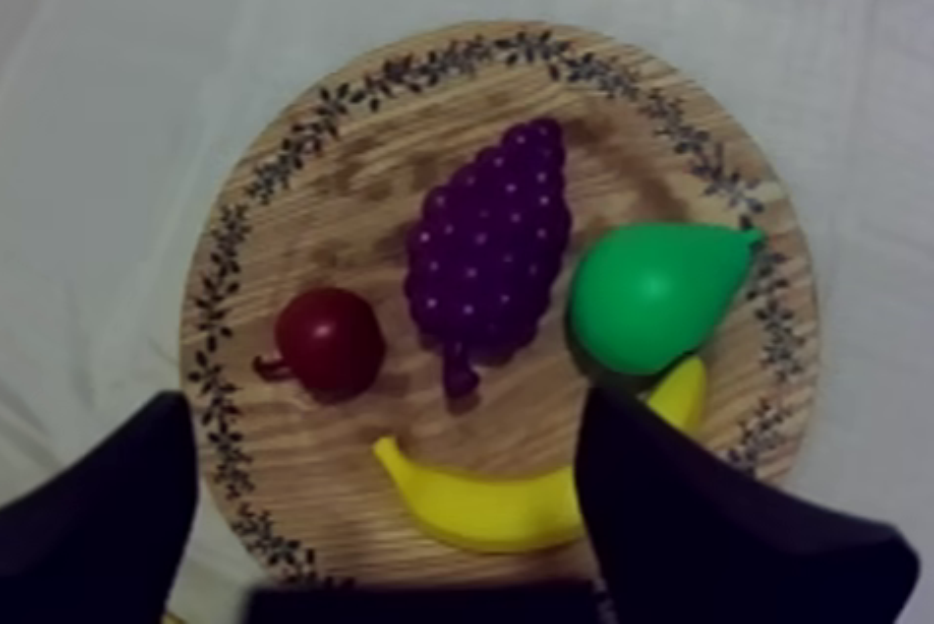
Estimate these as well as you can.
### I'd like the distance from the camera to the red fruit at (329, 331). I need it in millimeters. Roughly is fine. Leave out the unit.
351

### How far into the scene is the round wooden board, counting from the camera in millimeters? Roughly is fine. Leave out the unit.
406

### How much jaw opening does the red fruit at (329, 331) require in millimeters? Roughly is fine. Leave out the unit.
54

